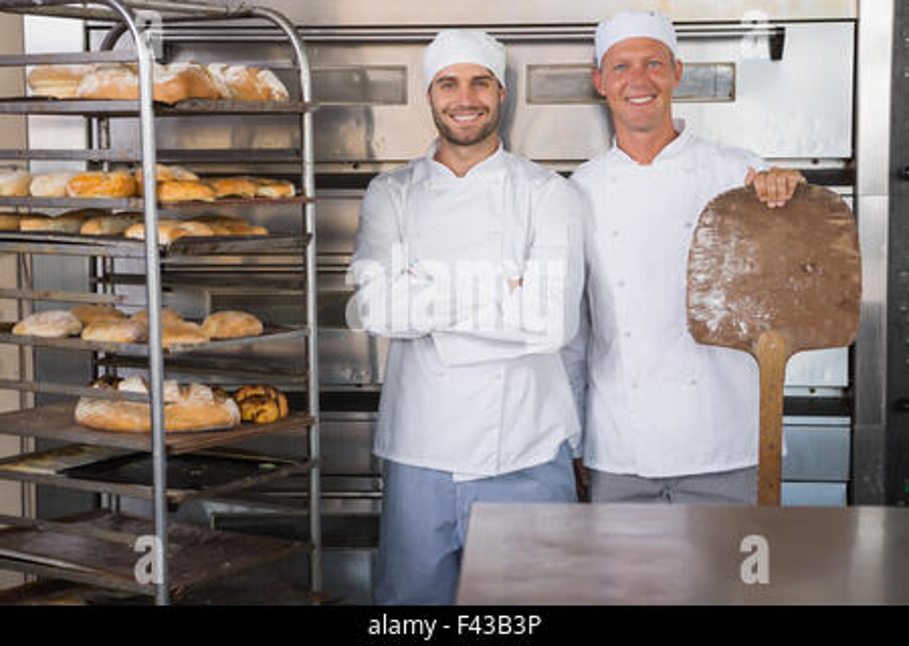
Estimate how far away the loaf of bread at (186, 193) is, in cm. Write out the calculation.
Edge pixels: (157, 193), (214, 190)
Physical size ≈ 11.4 cm
Size in pixels = sqrt((214 - 157)^2 + (193 - 190)^2) = 57 px
Focal length ≈ 1170 px
Depth = focal length * physical size / size in pixels = 1170 * 11.4 / 57 = 234.0 cm
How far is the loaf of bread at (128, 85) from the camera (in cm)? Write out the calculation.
Edge pixels: (77, 91), (217, 86)
Physical size ≈ 27.7 cm
Size in pixels = sqrt((217 - 77)^2 + (91 - 86)^2) = 140 px
Depth = focal length * physical size / size in pixels = 1170 * 27.7 / 140 = 231.5 cm
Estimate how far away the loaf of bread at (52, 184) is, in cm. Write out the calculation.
Edge pixels: (29, 184), (68, 184)
Physical size ≈ 8.1 cm
Size in pixels = 68 - 29 = 39 px
Depth = focal length * physical size / size in pixels = 1170 * 8.1 / 39 = 243.0 cm
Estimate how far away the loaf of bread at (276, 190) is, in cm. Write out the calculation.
Edge pixels: (256, 188), (296, 191)
Physical size ≈ 8.7 cm
Size in pixels = sqrt((296 - 256)^2 + (191 - 188)^2) = 40 px
Depth = focal length * physical size / size in pixels = 1170 * 8.7 / 40 = 254.5 cm
